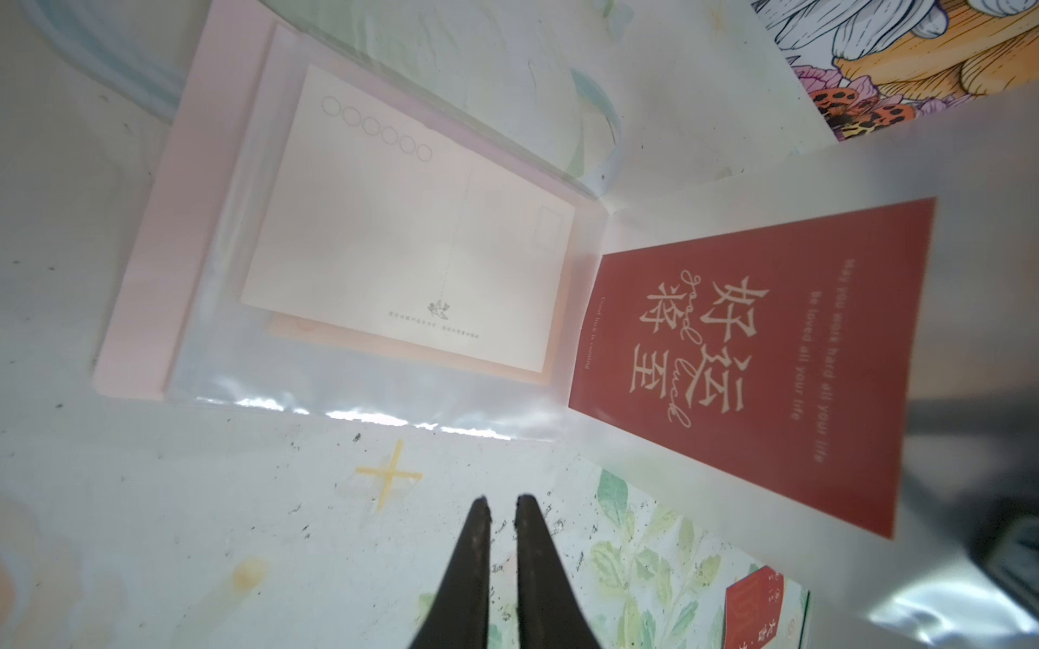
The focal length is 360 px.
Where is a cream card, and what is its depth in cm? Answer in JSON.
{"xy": [413, 244], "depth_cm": 17.0}
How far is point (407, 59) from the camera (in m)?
0.175
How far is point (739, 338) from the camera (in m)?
0.141
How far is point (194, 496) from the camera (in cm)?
13.8
